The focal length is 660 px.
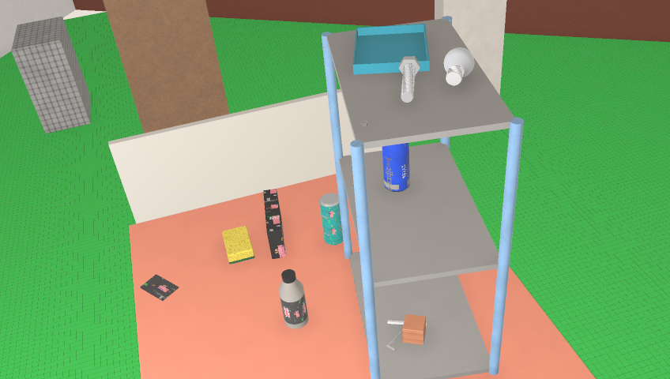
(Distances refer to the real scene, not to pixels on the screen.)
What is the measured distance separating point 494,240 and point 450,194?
1661 mm

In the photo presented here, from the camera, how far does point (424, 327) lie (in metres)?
1.38

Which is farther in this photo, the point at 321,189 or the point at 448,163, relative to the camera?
the point at 321,189

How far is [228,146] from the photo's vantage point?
2.02 m

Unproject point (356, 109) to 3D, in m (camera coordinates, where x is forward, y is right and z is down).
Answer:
(1.042, 0.035, -0.127)

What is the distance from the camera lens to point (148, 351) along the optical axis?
1.45 metres

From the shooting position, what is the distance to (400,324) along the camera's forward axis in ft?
4.71

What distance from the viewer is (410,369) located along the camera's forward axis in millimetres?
1339

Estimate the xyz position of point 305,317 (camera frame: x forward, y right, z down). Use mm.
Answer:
(1463, -66, 286)

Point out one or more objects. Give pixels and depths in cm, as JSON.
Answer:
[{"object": "sponge", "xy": [238, 245], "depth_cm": 166.3}, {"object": "can", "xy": [331, 219], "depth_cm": 162.1}, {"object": "tray", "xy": [389, 48], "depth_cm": 120.0}, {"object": "block", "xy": [414, 329], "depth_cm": 136.6}]

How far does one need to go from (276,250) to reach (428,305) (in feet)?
1.34

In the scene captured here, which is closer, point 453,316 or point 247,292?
point 453,316

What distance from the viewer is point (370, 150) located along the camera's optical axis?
2194mm

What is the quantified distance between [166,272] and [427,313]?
2.176 feet

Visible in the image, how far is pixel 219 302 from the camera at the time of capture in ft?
5.10

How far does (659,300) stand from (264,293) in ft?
5.71

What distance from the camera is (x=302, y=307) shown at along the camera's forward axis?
143.8 centimetres

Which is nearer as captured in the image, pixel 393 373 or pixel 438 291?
pixel 393 373
